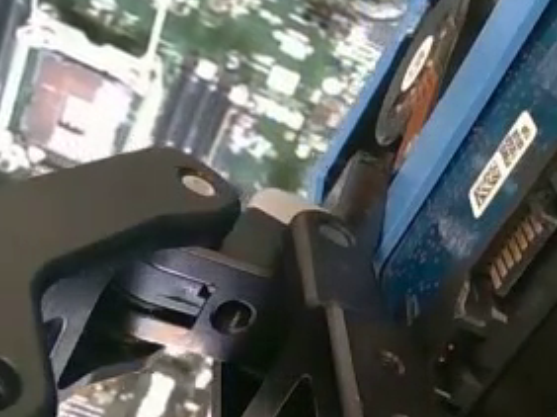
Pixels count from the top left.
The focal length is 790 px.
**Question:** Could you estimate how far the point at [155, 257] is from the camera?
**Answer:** 104 mm

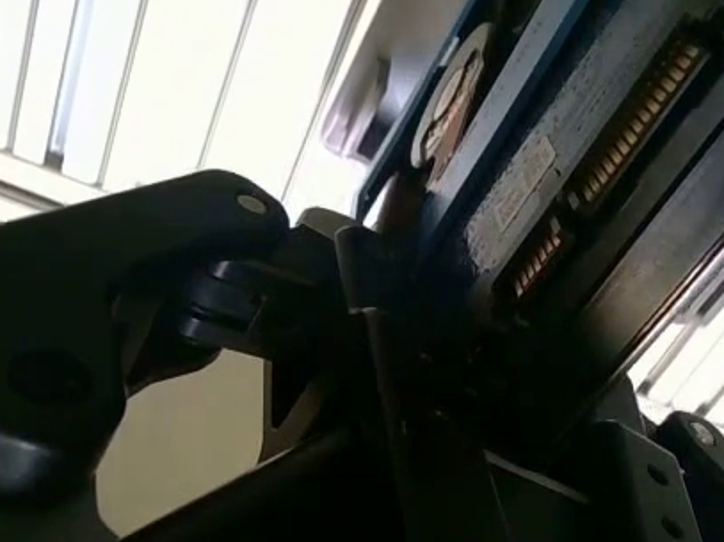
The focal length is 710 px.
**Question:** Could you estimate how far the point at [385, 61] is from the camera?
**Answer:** 298 mm

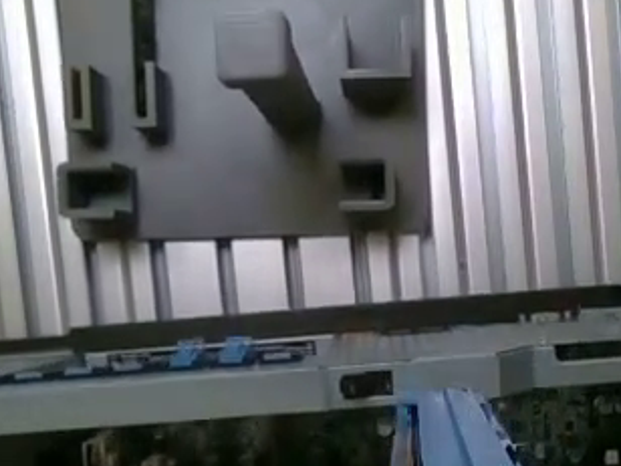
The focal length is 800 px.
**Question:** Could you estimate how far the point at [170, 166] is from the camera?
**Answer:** 478 mm

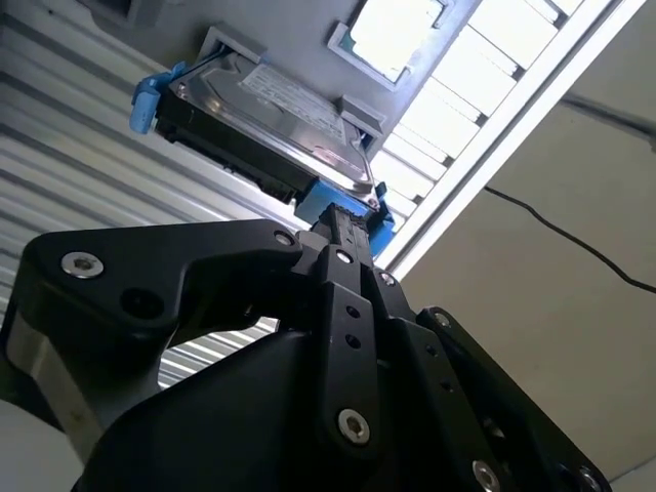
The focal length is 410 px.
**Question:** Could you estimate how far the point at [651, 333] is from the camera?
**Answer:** 1598 mm

